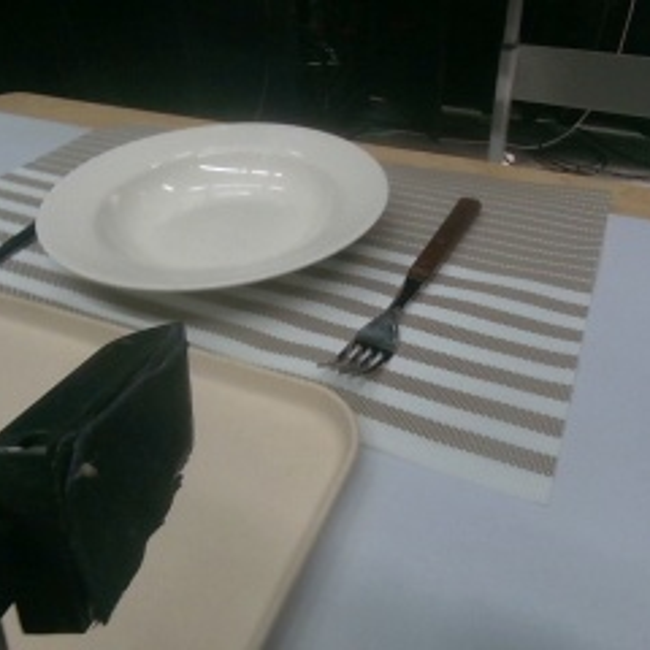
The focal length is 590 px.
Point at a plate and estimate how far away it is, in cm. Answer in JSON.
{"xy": [209, 204], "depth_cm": 41.2}
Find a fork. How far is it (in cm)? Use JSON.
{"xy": [407, 291], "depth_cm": 34.0}
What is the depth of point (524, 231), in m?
0.40
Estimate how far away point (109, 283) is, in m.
0.29
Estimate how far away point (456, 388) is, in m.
0.28
